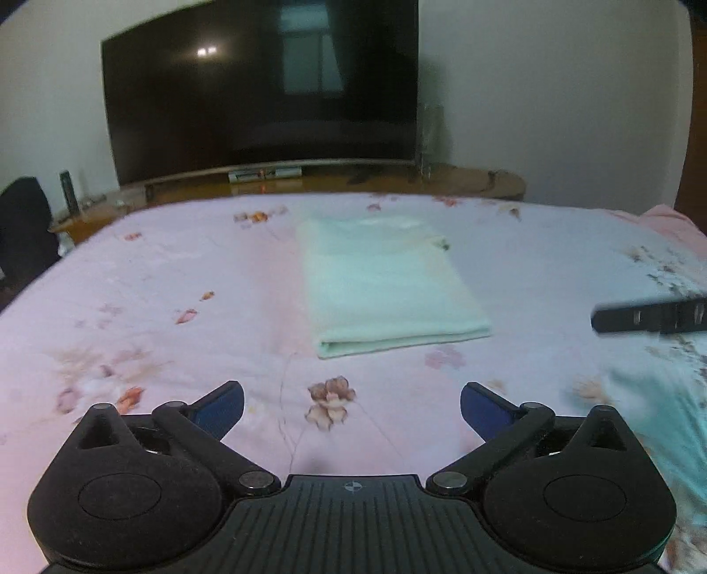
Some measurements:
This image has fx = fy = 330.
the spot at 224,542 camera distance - 4.3 centimetres
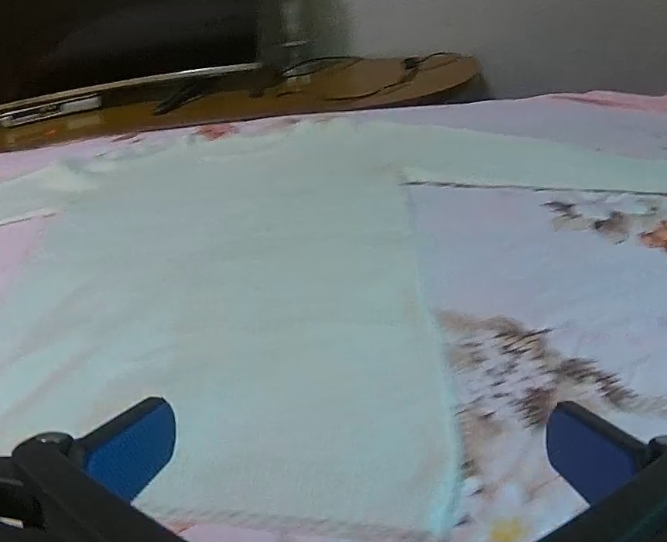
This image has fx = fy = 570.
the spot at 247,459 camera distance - 29.9 centimetres
